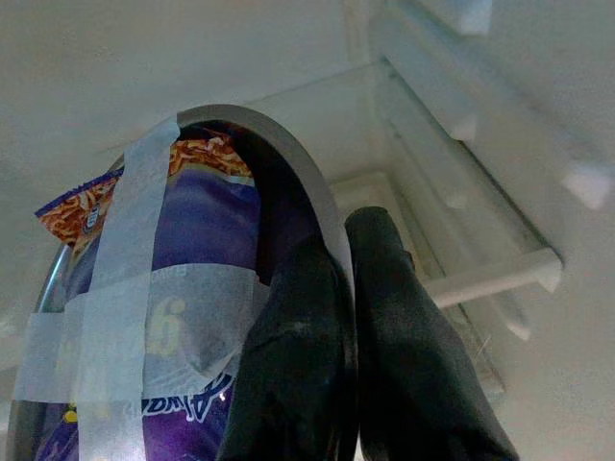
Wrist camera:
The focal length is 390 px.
What's the depth of the purple snack packet at [209, 223] in this frame? -> 4.2 inches
What's the depth of the spot at [135, 225] in this frame? -> 4.7 inches
What's the depth of the spot at [379, 320] in this frame? -> 2.5 inches
What's the depth of the spot at [158, 196] in this frame? -> 4.6 inches
